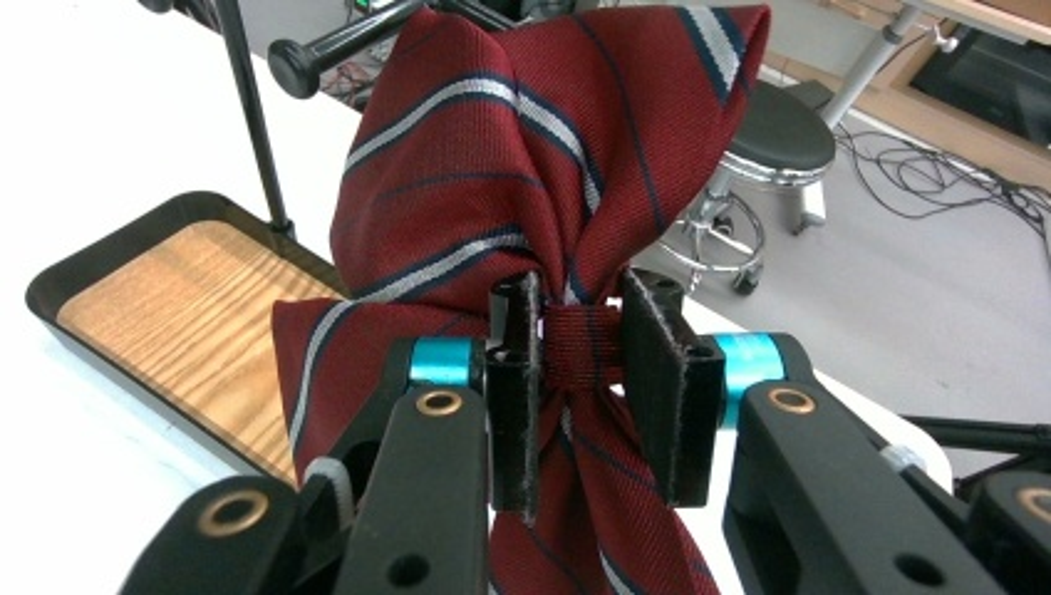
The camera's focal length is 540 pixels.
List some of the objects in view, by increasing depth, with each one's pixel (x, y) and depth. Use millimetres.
- wooden tray: [174, 306], 266 mm
- black round stool: [782, 140], 969 mm

